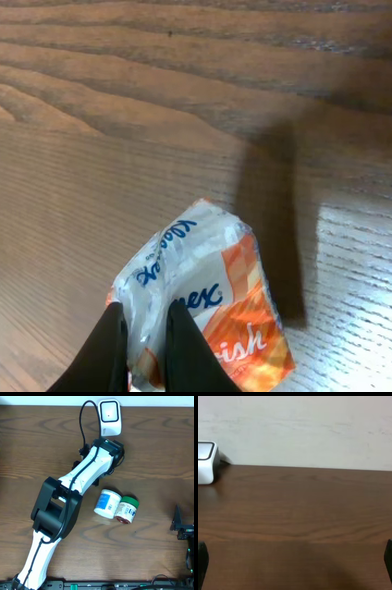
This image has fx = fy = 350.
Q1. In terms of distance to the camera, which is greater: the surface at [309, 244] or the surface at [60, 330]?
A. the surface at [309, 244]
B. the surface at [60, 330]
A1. B.

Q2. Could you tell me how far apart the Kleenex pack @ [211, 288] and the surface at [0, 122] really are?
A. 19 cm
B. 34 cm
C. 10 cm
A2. A.

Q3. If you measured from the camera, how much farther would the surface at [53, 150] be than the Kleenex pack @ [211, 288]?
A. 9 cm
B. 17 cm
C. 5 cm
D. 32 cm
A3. A.

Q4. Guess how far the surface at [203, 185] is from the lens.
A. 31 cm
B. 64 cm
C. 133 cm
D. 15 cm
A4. D.

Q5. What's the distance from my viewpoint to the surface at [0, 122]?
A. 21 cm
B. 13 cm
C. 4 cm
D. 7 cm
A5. A.

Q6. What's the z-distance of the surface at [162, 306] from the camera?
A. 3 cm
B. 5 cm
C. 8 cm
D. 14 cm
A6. C.

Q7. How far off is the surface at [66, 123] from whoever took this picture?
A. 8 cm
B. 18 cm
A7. B.

